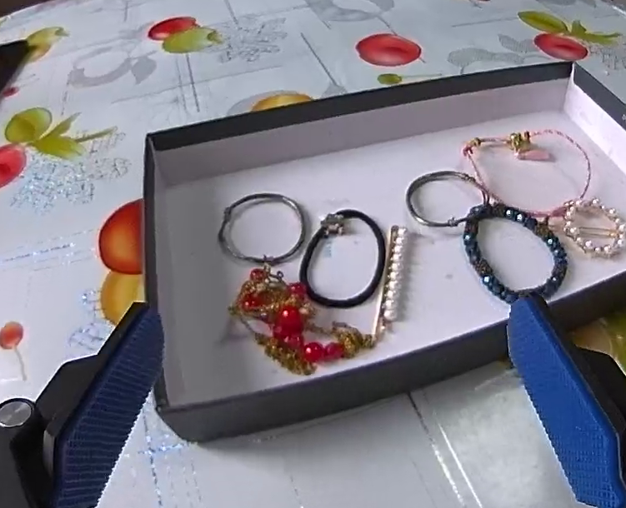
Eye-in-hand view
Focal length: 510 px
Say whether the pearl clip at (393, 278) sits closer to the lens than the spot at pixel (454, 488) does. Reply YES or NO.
NO.
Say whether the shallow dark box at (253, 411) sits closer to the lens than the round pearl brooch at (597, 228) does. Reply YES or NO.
YES.
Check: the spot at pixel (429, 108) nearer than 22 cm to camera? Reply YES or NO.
NO.
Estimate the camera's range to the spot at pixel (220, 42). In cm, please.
43.1 cm.
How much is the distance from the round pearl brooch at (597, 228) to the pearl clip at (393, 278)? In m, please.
0.125 m.
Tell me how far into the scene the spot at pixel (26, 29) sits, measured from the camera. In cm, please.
49.1 cm.
